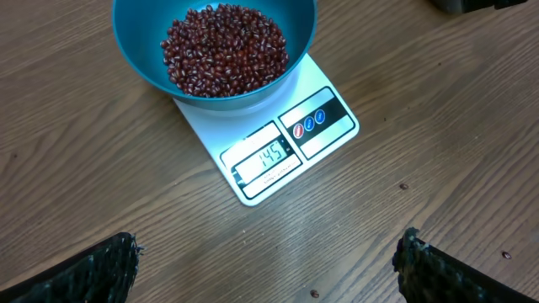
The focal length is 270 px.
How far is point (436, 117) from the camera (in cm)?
32.0
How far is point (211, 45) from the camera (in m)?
0.265
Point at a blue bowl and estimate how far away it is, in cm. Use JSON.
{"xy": [143, 17], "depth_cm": 24.8}
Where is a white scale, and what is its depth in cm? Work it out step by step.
Position in the image: (266, 140)
Opposite edges: (211, 156), (327, 79)
Size in the image = √((327 - 211)² + (156 - 79)²) = 139 px
True size ≈ 15.1 cm
Distance from the camera = focal length × true size / size in the image = 270 × 15.1 / 139 = 29.3 cm
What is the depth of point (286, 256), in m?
0.276
